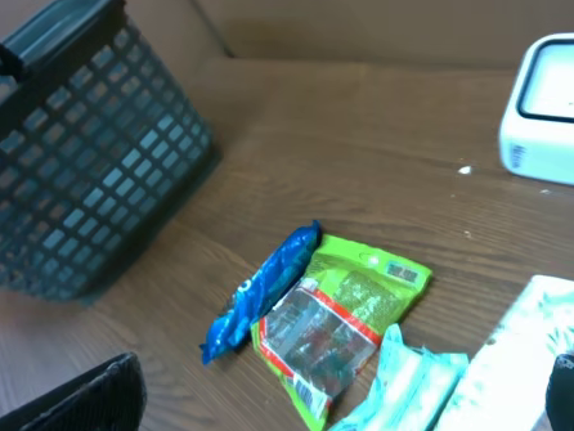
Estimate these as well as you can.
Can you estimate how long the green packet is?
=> 16.1 cm.
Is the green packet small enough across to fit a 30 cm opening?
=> Yep.
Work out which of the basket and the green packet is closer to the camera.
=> The green packet.
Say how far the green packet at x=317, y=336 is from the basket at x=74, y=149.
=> 39.5 cm.
